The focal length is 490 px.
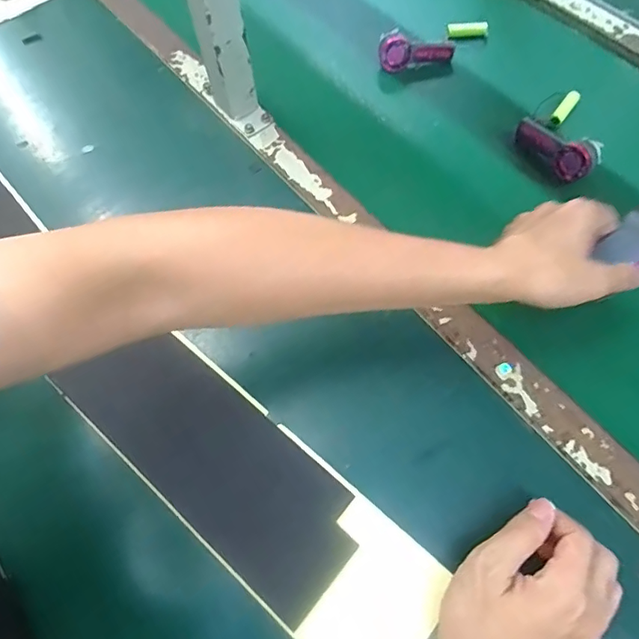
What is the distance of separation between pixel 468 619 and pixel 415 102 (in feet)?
1.780

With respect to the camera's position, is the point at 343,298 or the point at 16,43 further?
the point at 16,43

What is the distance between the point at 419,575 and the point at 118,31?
0.753 meters

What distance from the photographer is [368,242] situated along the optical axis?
32.0cm

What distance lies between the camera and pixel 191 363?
18.36 inches

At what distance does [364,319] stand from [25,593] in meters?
0.350

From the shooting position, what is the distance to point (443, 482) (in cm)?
37.9

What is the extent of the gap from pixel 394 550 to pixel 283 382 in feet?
0.543

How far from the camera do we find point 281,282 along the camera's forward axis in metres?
0.313

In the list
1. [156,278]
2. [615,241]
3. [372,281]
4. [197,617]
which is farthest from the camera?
[615,241]

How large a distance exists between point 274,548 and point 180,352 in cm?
19.9

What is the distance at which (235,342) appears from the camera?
17.94 inches

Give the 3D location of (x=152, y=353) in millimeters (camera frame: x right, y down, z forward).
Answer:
(-162, 33, 470)

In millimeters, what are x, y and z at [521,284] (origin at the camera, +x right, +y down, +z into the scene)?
(147, -25, 354)

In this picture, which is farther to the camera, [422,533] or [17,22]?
[17,22]

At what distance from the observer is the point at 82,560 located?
0.387 meters

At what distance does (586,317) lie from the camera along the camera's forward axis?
48.0 cm

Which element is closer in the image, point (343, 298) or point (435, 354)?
point (343, 298)

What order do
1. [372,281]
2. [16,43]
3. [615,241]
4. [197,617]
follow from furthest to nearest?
[16,43] > [615,241] > [197,617] > [372,281]

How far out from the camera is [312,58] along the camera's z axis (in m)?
0.658

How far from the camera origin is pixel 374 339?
17.76 inches

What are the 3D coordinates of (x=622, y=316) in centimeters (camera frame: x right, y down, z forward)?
(29.0, -0.3, 46.5)

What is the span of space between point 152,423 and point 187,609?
0.510ft
